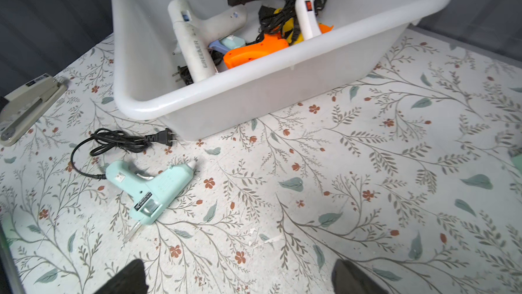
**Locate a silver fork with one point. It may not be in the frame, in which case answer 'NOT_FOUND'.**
NOT_FOUND

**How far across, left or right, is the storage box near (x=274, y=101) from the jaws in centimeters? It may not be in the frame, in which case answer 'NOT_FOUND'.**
Right 4.4 cm

